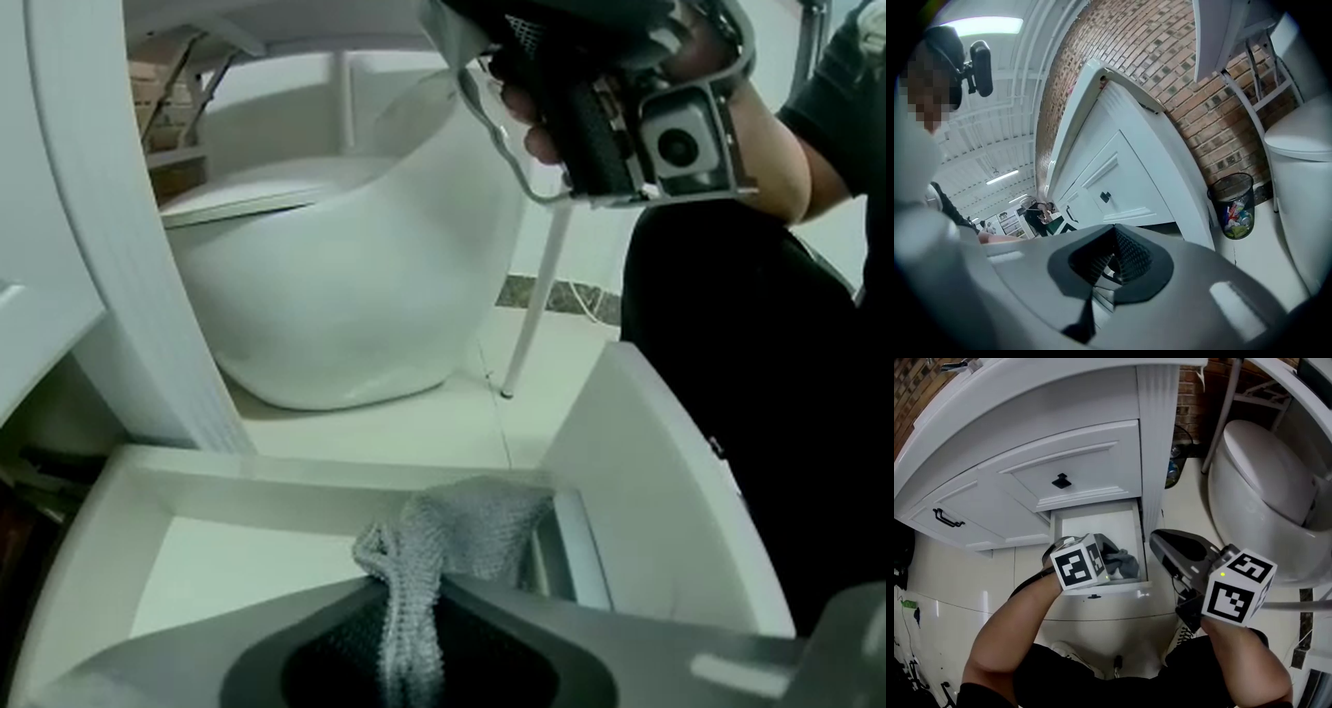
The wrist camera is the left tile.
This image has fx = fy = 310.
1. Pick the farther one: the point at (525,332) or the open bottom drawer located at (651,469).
the point at (525,332)
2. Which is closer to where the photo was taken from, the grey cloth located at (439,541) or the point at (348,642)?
the point at (348,642)
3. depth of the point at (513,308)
roughly 108.7 centimetres
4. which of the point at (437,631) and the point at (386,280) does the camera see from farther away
the point at (386,280)
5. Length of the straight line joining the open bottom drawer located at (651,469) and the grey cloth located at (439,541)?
roughly 7.6 centimetres
